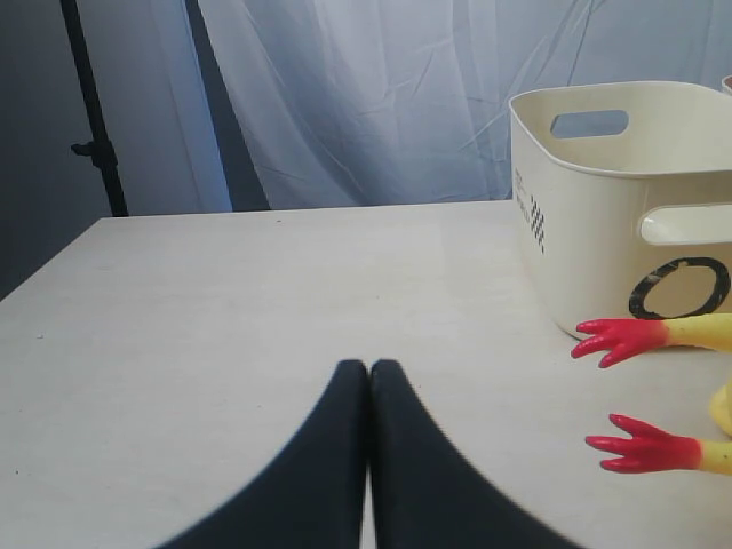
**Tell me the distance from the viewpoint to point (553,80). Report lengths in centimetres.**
Approximately 75.5 cm

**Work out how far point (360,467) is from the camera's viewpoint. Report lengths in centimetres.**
Approximately 8.4 cm

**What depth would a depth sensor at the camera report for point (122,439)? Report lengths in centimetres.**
Approximately 38.7 cm

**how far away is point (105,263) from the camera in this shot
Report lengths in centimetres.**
Approximately 62.4 cm

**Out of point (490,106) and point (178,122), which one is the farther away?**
Point (178,122)

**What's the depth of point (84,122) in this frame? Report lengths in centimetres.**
Approximately 94.4 cm

